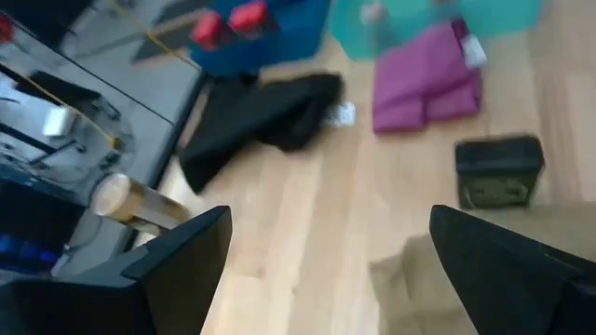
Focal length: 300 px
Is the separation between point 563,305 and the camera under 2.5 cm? Nope
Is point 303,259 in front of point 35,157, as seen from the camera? Yep
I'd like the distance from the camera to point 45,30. 414.7 cm
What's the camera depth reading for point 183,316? 7.4 cm
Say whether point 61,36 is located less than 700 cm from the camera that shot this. Yep
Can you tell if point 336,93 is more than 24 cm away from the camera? Yep
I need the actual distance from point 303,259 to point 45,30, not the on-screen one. 558.4 cm
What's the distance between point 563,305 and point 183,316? 8.2 cm
